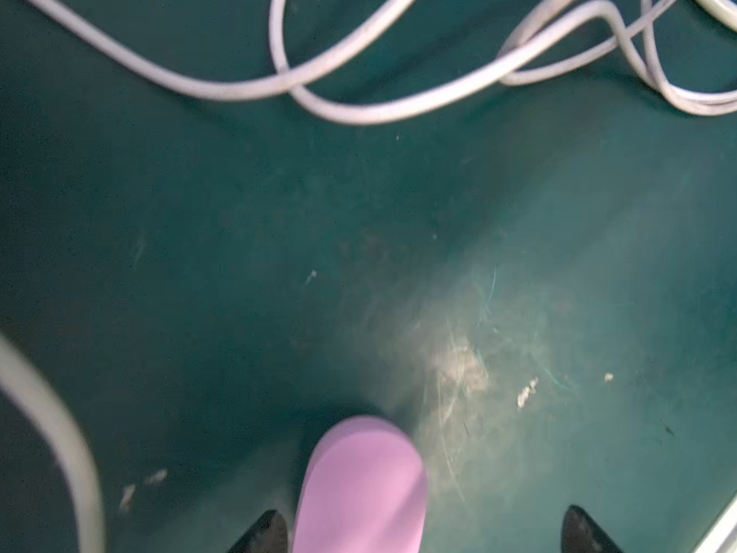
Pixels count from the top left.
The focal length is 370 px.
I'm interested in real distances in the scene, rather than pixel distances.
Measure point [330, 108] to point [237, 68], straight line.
The estimated distance from point [237, 68] to point [330, 108] is 3.2cm.

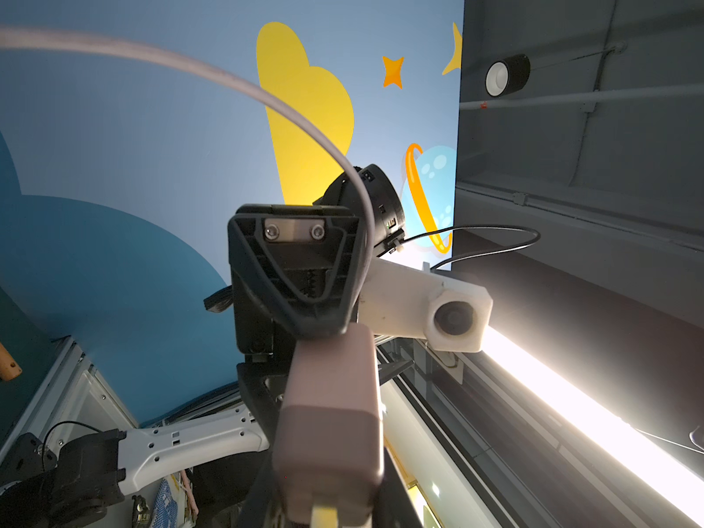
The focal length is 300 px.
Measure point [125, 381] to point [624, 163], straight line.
The estimated distance from point [624, 163] to point [125, 381] is 240.9cm.

